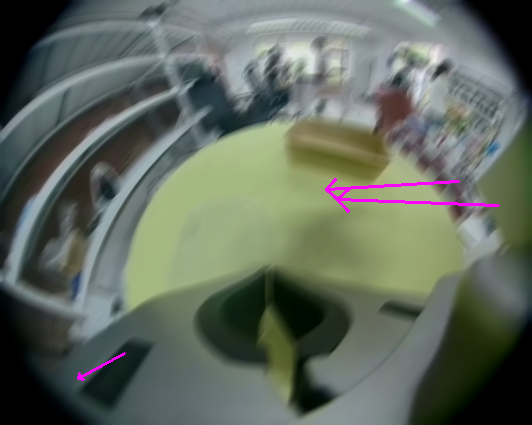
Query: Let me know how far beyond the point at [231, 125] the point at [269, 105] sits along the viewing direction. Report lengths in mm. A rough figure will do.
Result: 768
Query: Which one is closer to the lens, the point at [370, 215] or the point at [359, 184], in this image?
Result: point at [370, 215]
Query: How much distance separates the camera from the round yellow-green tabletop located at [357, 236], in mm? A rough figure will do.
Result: 128
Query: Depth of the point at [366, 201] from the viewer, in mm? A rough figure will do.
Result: 150
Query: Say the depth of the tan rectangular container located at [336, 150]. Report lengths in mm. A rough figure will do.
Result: 145
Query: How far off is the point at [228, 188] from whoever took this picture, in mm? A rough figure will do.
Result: 201
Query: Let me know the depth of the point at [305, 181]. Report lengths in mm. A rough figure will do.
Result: 187
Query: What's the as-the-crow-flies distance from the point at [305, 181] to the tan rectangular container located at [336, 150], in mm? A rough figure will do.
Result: 63
